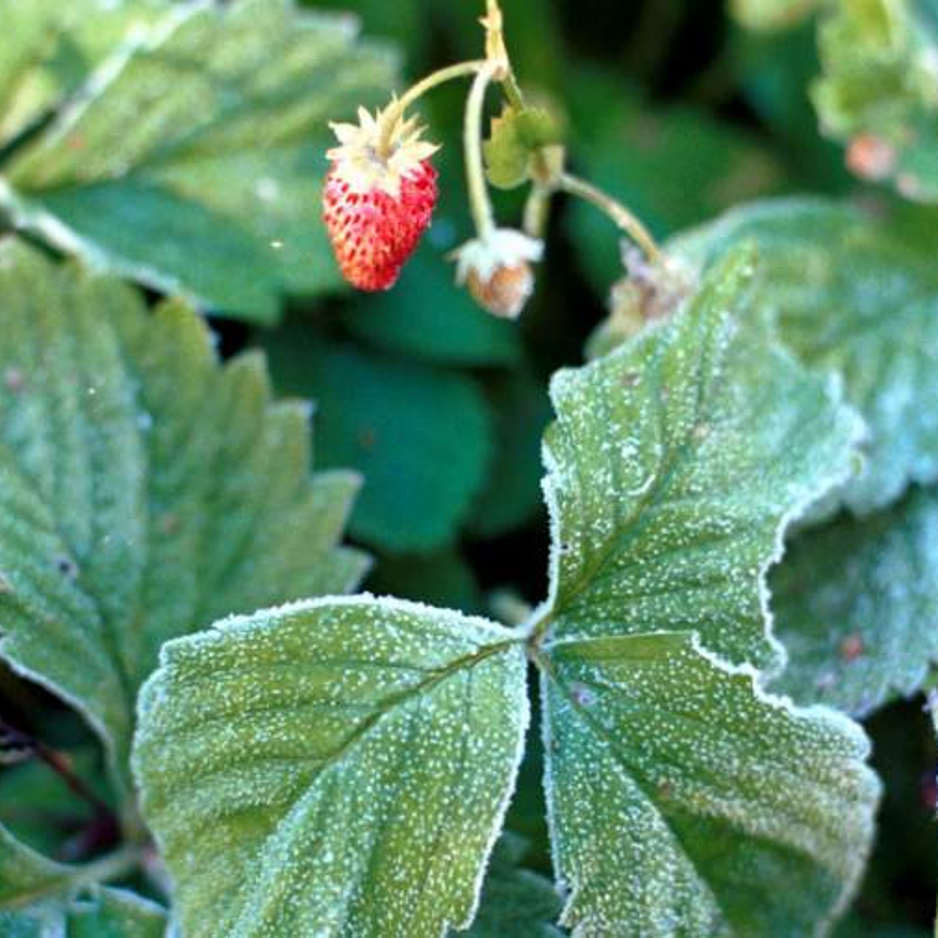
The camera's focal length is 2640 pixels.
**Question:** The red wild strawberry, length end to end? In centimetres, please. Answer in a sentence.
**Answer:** It comes to about 1.4 cm.

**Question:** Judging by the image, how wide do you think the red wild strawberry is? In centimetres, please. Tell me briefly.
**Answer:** Looks like 0.9 cm.

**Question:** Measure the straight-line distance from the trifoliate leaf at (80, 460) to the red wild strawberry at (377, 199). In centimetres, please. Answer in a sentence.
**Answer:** I get 4.2 cm.

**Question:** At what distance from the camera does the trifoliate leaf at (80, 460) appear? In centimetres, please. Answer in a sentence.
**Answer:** It's roughly 23.8 cm from the lens.

